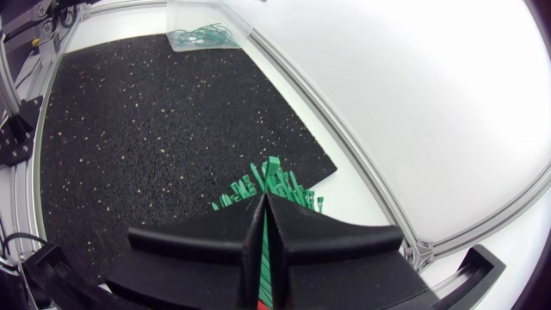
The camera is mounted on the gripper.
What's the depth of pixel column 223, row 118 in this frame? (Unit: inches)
Somewhere near 15.2 inches.
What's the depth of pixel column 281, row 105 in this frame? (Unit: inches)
Somewhere near 19.0 inches.
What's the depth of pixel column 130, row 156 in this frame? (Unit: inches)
Somewhere near 10.4 inches.
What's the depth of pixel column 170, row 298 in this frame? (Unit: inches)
Somewhere near 1.0 inches.
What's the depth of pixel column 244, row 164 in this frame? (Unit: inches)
Somewhere near 13.6 inches.
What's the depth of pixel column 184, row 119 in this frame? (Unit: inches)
Somewhere near 13.7 inches.
